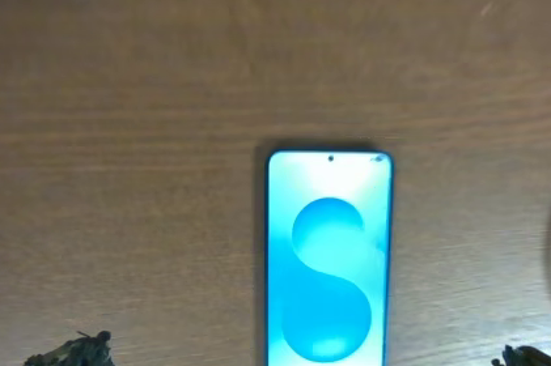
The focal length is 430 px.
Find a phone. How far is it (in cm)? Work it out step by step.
Position in the image: (329, 187)
Endpoints: (267, 277), (388, 277)
Size in the image = 388 - 267 = 121 px
Physical size: about 7.3 cm
Distance = focal length * physical size / size in the image = 430 * 7.3 / 121 = 25.9 cm
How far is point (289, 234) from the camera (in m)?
0.25
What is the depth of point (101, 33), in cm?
23.1
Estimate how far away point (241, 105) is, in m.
0.25
